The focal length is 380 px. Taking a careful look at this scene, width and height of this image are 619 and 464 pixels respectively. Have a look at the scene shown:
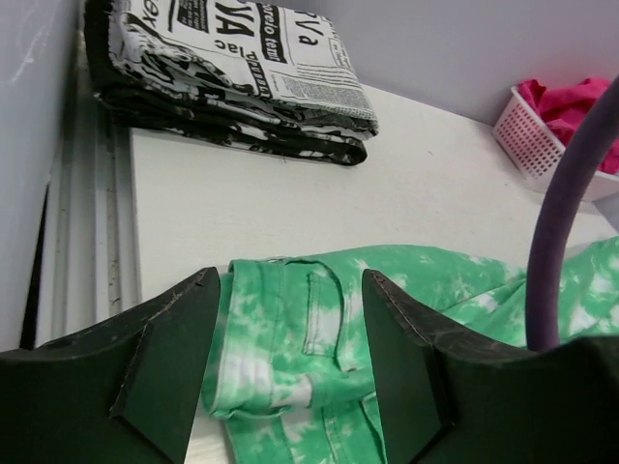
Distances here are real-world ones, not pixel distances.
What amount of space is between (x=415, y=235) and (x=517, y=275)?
6.13 inches

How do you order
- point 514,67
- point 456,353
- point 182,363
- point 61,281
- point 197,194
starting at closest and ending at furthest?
1. point 456,353
2. point 182,363
3. point 61,281
4. point 197,194
5. point 514,67

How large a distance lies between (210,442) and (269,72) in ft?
1.276

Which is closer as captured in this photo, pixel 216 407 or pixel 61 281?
pixel 216 407

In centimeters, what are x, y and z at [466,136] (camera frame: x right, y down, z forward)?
(36.0, -21.6, 82.7)

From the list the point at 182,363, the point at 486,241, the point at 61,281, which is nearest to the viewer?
the point at 182,363

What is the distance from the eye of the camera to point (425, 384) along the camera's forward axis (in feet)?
0.235

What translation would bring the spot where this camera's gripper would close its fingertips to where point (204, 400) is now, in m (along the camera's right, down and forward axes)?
(-0.061, 0.096, 0.108)

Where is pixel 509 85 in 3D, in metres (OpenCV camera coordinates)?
(0.477, -0.345, 0.865)

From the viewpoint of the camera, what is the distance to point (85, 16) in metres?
0.386

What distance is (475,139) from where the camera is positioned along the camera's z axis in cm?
84.0

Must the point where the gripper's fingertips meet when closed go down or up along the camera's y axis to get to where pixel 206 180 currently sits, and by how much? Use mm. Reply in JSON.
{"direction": "up", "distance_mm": 76}

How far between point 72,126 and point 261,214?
0.758 ft

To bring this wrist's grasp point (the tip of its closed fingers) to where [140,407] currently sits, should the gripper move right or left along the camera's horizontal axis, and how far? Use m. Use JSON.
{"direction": "left", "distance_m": 0.030}

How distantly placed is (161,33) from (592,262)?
77.0 cm

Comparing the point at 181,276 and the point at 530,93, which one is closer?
the point at 181,276

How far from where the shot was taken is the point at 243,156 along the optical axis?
452 mm

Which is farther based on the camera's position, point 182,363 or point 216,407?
point 216,407

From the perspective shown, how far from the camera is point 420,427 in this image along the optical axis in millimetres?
75

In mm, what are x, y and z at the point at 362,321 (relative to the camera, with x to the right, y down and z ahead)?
(53, 76, 334)

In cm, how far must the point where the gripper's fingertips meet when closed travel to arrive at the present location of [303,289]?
16.5

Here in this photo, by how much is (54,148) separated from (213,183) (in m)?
0.163

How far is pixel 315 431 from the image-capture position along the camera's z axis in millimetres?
290

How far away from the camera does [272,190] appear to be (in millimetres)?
440

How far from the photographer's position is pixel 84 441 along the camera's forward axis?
6.6cm

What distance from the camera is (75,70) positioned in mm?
453

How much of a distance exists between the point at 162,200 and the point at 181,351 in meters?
0.282
